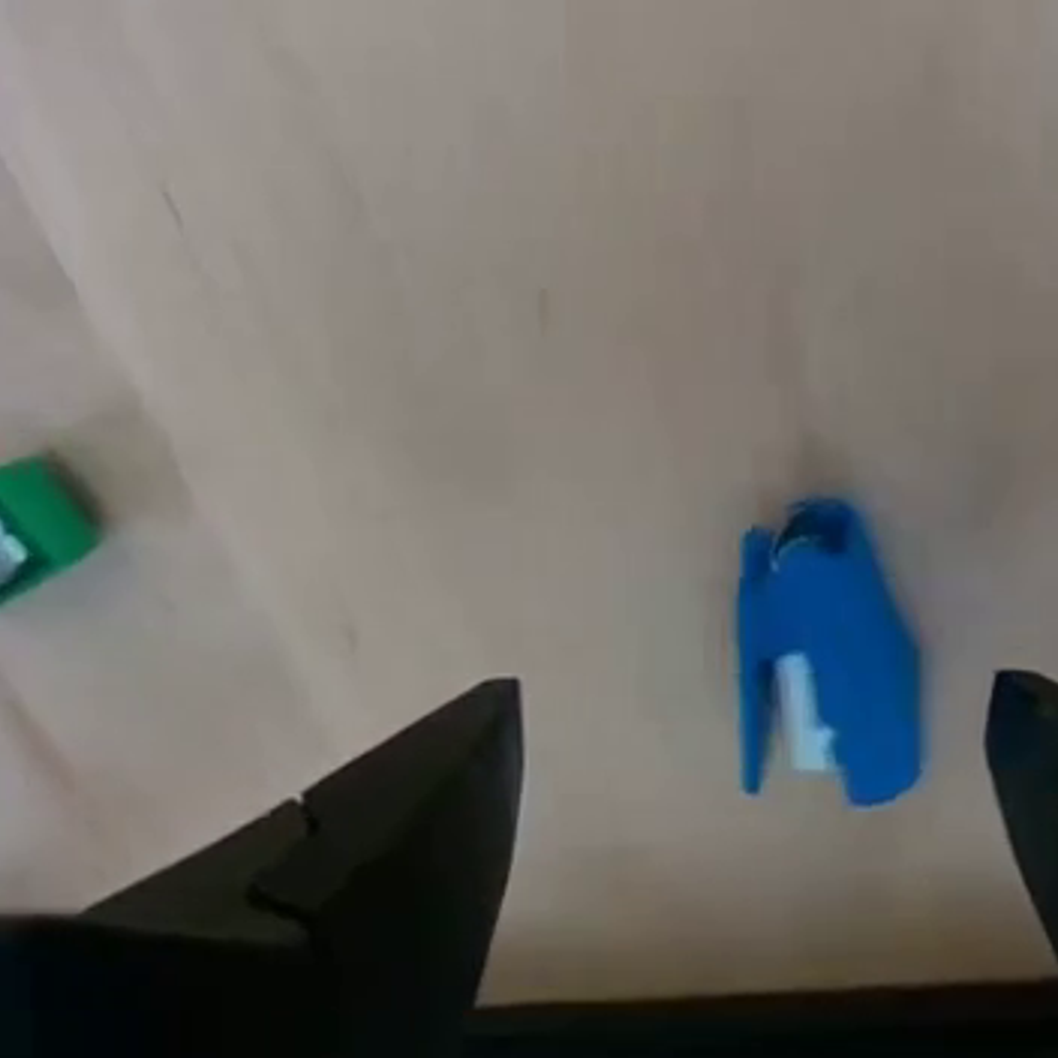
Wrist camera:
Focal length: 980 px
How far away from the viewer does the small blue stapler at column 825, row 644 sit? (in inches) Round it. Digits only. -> 5
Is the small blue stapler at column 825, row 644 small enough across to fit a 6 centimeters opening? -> yes
